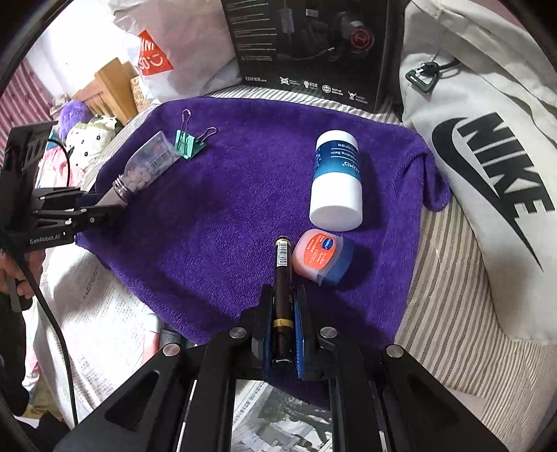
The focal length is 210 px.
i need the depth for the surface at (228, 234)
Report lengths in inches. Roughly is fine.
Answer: 6 inches
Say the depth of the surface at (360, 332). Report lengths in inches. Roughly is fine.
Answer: 4 inches
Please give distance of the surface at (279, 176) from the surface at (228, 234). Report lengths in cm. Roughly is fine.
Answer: 7 centimetres
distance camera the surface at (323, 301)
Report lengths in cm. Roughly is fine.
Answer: 13 centimetres
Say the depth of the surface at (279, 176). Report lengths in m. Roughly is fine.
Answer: 0.18 metres
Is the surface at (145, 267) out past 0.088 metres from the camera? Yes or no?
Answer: yes
